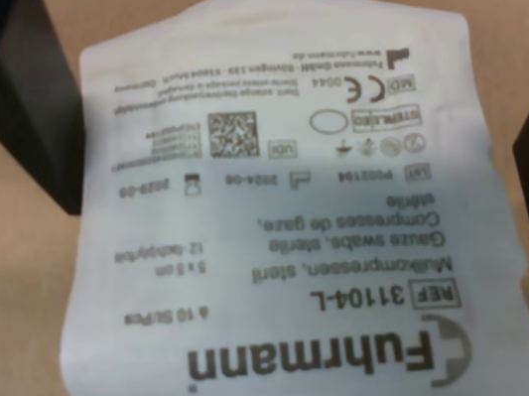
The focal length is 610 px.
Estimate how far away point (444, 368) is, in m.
0.09
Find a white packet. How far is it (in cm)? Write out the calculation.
Location: (301, 260)
Opposite edges: (82, 217), (511, 217)
Apparent size = 511 - 82 = 429 px
Physical size: about 6.9 cm
Distance from the camera = focal length * physical size / apparent size = 610 * 6.9 / 429 = 9.8 cm
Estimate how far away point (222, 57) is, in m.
0.11
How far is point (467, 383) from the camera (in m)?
0.09
